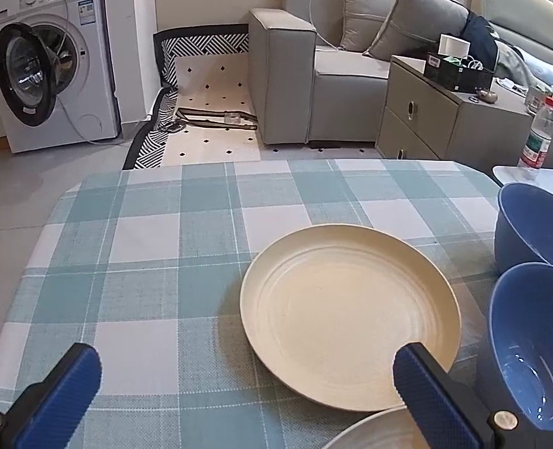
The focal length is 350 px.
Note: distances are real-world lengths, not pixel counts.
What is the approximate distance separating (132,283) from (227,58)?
182.2cm

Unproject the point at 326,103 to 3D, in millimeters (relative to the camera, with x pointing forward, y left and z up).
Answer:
(1310, -199, 474)

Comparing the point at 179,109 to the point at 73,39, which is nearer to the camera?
the point at 73,39

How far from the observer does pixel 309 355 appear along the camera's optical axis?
0.267 metres

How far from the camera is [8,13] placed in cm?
94.2

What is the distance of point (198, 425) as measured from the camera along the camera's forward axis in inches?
8.51

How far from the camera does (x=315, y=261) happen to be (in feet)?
1.117

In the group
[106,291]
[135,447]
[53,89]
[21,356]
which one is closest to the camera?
[135,447]

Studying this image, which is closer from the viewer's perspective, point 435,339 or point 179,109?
point 435,339

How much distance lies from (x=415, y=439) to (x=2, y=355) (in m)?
0.354

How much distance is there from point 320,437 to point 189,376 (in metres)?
0.110

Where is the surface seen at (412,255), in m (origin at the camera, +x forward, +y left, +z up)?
(0.332, -0.137, -0.029)

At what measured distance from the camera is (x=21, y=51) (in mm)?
1046

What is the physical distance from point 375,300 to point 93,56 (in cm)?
145.7

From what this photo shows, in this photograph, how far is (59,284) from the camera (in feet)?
0.993

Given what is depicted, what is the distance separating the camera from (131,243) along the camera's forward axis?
1.167 ft

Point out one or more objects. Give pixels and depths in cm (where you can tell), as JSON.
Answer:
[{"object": "checked tablecloth", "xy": [157, 264], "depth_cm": 33.4}, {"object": "grey cabinet", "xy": [426, 116], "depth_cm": 88.5}, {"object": "water bottle", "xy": [536, 138]}]

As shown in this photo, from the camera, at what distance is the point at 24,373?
222 millimetres
